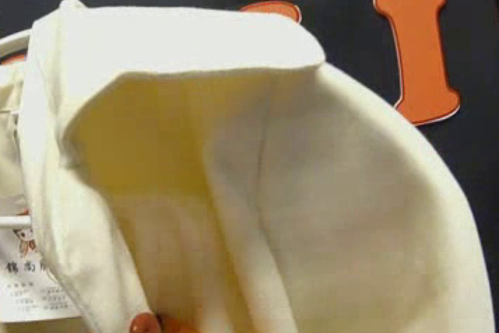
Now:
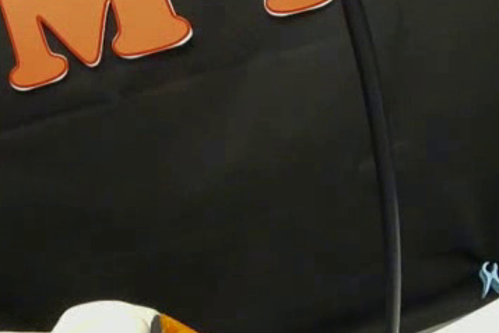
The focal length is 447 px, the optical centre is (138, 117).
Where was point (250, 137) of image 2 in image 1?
hidden
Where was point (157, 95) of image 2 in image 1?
hidden
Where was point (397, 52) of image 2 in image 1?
out of view
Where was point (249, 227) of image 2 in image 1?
hidden
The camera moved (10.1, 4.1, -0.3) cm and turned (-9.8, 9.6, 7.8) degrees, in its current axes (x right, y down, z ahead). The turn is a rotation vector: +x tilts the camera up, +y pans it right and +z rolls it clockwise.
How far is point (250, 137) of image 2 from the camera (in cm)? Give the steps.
In image 1: hidden, so can't triangulate
Depth by eye: about 87.0 cm
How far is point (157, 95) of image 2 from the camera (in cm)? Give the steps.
In image 1: hidden, so can't triangulate
Depth by eye: about 85.4 cm
